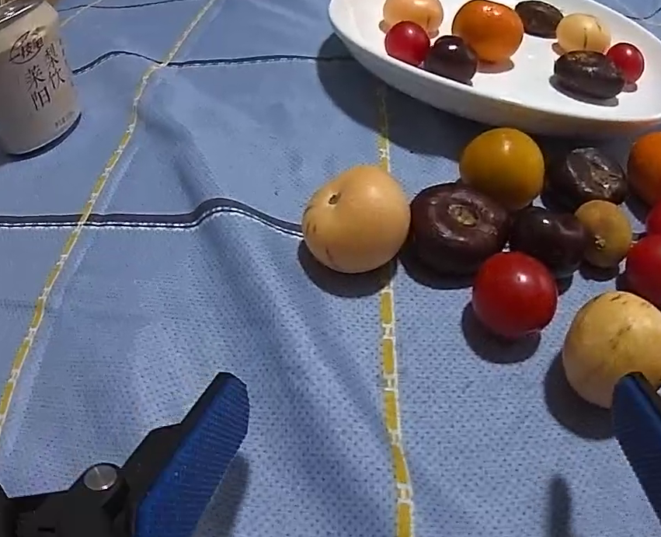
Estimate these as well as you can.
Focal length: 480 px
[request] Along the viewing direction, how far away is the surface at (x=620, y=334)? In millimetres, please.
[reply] The surface at (x=620, y=334) is at a depth of 122 millimetres.
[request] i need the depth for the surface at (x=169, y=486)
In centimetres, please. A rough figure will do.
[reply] The camera sees the surface at (x=169, y=486) at a depth of 8 centimetres.
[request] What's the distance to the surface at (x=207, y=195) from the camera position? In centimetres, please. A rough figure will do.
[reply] From the lens, the surface at (x=207, y=195) is about 21 centimetres away.
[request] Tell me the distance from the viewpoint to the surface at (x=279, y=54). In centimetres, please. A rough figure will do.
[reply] The surface at (x=279, y=54) appears at a camera distance of 32 centimetres.
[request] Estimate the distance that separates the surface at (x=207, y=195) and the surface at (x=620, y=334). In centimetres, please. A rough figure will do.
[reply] Between the surface at (x=207, y=195) and the surface at (x=620, y=334), the distance is 18 centimetres.
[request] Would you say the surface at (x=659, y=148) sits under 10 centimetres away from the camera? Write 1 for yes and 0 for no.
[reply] 0
